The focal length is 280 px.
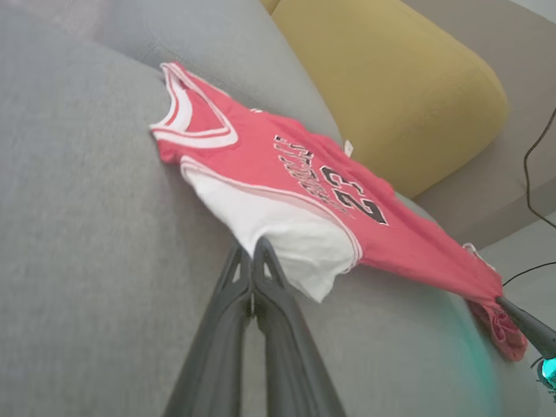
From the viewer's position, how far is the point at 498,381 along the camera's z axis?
0.392 m

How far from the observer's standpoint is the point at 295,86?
28.50 inches

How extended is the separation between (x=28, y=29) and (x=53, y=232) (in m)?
0.205

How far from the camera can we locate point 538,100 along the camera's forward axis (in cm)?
74.7

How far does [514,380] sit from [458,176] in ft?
1.917

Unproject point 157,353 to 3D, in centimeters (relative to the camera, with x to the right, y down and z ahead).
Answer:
(-5.8, 7.0, 12.8)

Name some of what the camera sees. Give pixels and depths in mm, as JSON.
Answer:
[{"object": "yellow cushion", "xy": [389, 87], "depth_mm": 785}]

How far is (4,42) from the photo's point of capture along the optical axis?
0.604ft

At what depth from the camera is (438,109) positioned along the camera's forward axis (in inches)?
27.48

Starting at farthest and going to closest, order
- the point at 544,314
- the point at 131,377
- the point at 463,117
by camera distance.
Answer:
the point at 544,314 → the point at 463,117 → the point at 131,377

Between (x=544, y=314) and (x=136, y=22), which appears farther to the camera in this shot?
(x=544, y=314)

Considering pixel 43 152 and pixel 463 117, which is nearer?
pixel 43 152

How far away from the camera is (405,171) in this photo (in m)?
0.830

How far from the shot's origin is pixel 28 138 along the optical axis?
0.149 metres

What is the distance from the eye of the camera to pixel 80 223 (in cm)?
13.9

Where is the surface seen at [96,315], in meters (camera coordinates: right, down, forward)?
(-0.083, 0.050, 0.119)

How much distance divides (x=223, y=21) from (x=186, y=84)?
1.492ft

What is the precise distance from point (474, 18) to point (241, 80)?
828 millimetres
